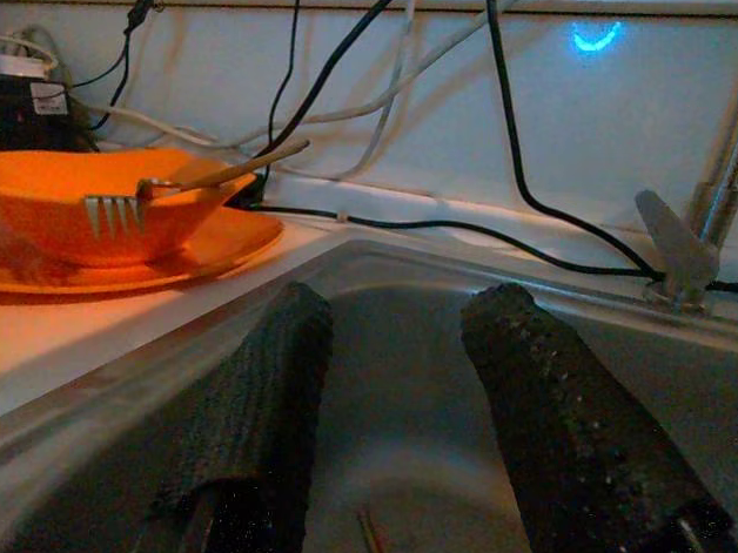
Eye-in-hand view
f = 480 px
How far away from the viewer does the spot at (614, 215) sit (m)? Approximately 0.377 m.
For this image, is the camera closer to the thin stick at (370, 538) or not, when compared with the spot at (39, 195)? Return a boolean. False
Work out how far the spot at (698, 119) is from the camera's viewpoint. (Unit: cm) Approximately 33.4 cm.
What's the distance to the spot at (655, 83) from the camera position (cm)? Approximately 33.8 cm.
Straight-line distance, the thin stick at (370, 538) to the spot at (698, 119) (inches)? Approximately 15.0 in.
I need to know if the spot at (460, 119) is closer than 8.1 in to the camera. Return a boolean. False
